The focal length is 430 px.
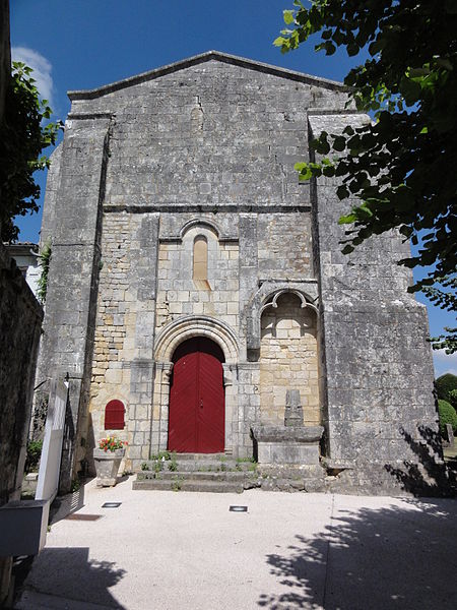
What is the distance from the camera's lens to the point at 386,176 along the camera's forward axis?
2936mm

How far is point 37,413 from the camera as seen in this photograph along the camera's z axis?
25.9 feet

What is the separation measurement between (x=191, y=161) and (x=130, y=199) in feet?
5.66

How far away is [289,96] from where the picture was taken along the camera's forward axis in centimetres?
1068

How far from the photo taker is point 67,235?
9.41 m

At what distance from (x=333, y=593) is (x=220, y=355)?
6092 mm

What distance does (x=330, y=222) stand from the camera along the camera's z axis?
905 centimetres

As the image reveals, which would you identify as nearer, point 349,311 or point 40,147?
point 40,147

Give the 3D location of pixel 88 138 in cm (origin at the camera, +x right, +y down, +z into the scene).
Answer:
(-331, -394, 1022)

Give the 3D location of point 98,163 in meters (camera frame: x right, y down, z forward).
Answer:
(-3.01, -3.27, 9.95)

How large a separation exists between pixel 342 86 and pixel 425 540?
9.53m

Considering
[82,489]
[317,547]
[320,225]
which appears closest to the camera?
[317,547]

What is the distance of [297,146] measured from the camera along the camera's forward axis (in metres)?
10.2

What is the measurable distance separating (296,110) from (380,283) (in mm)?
4922

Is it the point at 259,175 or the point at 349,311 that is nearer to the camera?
the point at 349,311

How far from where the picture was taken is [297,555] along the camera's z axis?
14.1 feet

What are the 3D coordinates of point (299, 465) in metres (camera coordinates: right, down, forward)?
(1.25, 2.83, 7.63)

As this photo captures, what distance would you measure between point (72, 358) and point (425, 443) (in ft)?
22.1

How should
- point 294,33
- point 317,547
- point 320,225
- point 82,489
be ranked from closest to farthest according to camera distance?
1. point 294,33
2. point 317,547
3. point 82,489
4. point 320,225

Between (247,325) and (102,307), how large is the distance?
3.22 metres

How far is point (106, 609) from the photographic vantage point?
10.4ft

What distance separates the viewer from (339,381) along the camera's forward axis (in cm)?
797

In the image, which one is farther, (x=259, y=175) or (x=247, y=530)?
(x=259, y=175)
